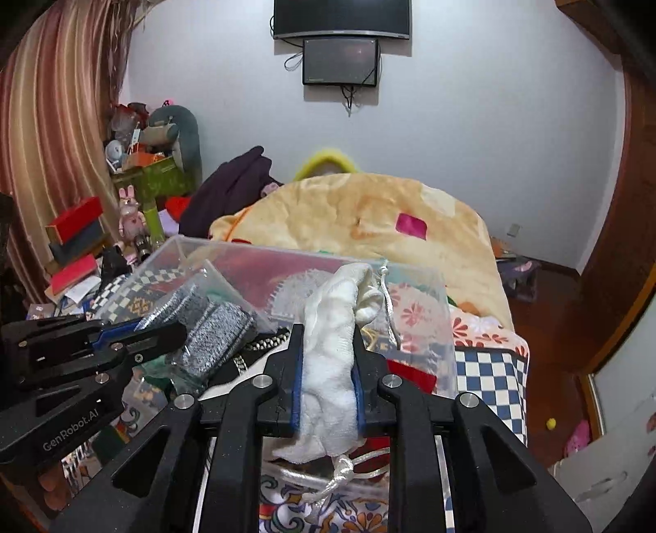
Estimate depth: the spot at (x=219, y=105). Give it in cm.
=> The camera is 128.3cm from the spot at (x=219, y=105).
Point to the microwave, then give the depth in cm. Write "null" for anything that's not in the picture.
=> null
Nearer to camera: the spot at (x=226, y=239), or the white drawstring pouch? Write "null" for anything that's not in the picture.
=> Closer: the white drawstring pouch
checking depth order, the spot at (x=458, y=89) or the spot at (x=340, y=362) nearer the camera?
=> The spot at (x=340, y=362) is closest.
